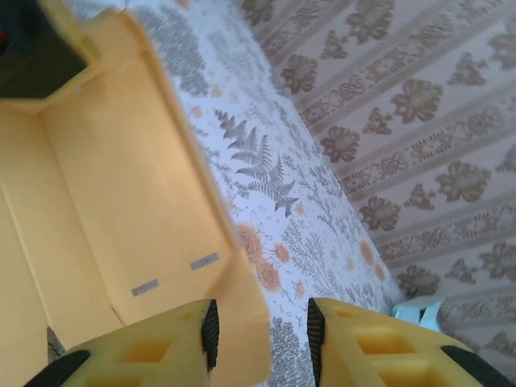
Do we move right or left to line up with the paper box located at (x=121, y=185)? left
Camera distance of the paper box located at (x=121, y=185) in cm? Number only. 20
